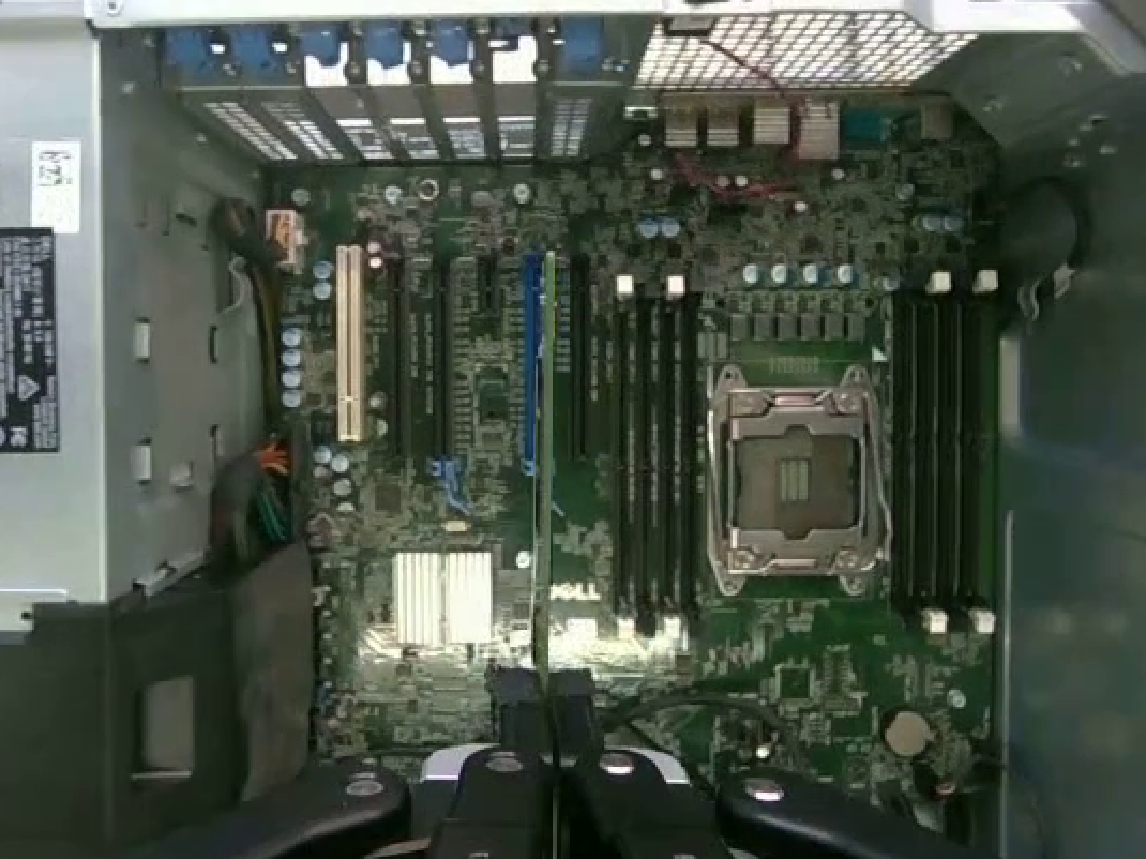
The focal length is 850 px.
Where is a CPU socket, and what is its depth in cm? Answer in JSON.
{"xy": [793, 453], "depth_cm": 38.0}
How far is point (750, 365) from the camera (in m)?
0.382
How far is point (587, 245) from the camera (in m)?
0.384
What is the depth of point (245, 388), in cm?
36.3
